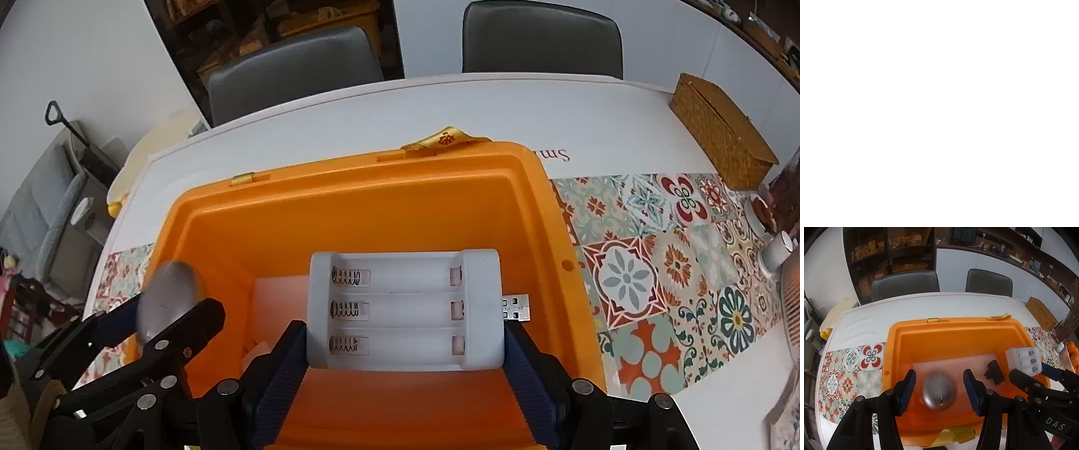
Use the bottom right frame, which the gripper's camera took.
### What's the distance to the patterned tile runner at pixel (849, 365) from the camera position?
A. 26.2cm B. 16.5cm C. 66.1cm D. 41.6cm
A

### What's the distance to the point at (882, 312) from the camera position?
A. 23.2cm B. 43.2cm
B

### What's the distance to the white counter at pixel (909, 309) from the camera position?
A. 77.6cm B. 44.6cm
B

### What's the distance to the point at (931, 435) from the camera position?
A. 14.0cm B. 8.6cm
B

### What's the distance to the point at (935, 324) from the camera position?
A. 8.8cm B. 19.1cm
B

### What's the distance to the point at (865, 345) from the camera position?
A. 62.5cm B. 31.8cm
B

